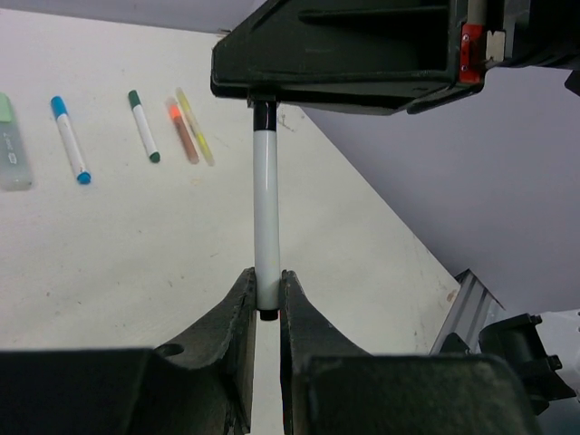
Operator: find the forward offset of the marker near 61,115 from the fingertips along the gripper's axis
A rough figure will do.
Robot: 27 centimeters
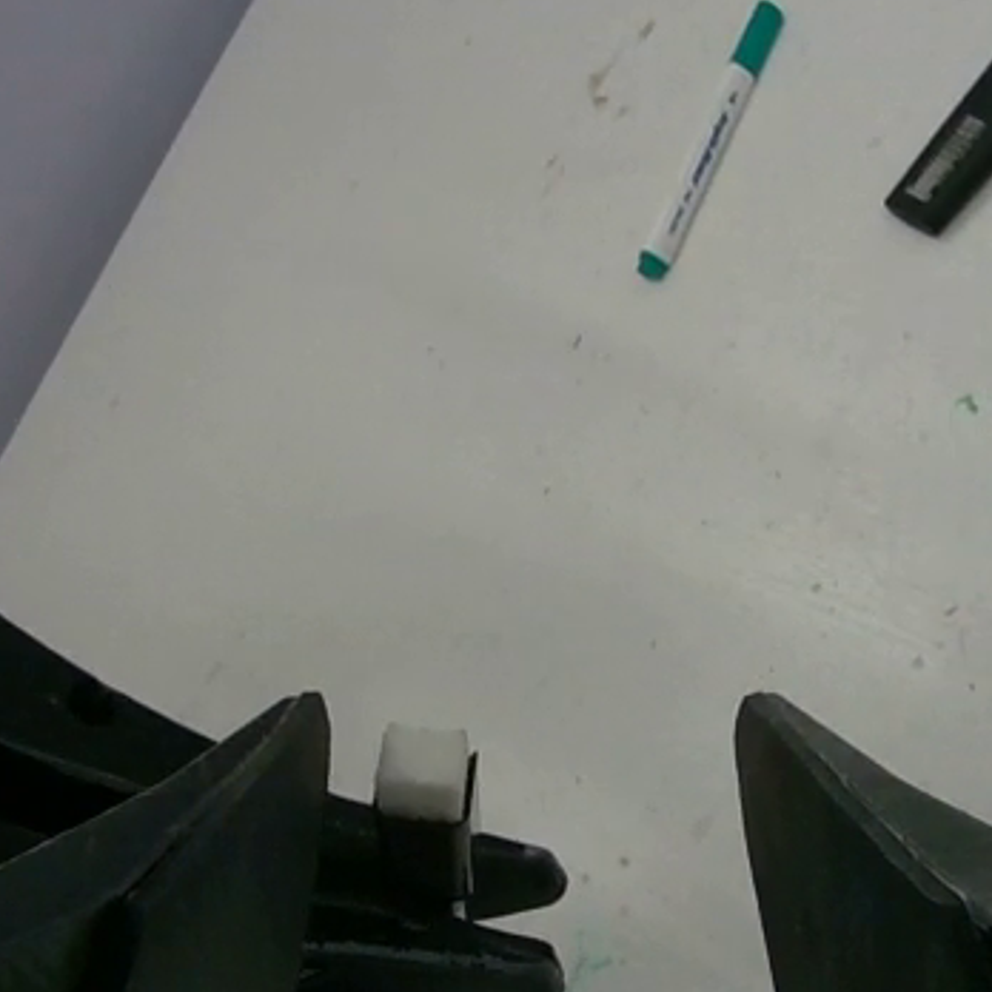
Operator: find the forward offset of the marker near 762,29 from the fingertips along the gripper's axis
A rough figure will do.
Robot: 36 centimeters
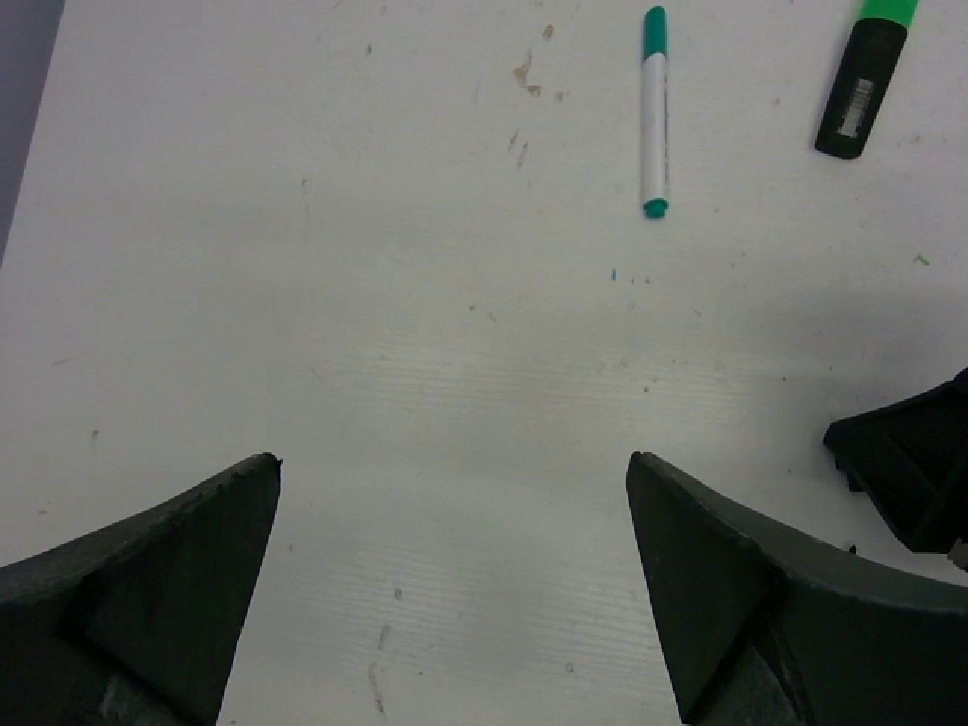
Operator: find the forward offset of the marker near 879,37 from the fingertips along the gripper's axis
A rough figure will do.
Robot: 26 centimeters
